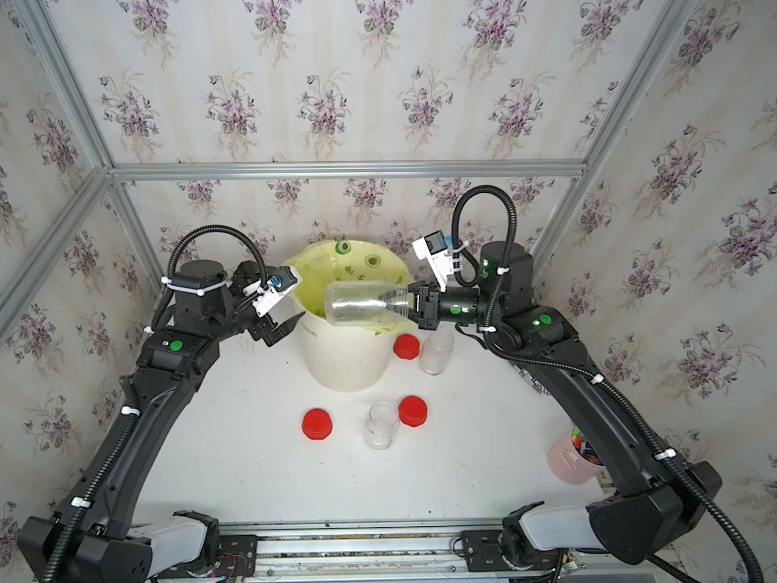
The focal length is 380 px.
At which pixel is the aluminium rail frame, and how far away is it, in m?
(378, 562), 0.742 m
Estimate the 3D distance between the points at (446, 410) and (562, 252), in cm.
60.6
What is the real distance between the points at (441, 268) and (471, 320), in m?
0.09
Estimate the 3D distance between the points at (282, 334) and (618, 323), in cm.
81.4
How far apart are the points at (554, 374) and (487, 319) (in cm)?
10.7
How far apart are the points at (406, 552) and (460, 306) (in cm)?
51.8
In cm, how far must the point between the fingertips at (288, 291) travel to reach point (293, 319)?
7.7
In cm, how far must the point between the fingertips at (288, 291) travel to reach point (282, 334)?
10.0
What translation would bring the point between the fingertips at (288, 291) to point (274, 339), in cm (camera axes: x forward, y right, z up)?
-5.1, -1.7, -8.5
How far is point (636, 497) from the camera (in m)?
0.40
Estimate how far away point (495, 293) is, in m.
0.53
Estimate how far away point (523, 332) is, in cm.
50.3
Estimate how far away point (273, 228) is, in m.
1.14
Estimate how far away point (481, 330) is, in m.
0.54
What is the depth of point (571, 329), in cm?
50.6
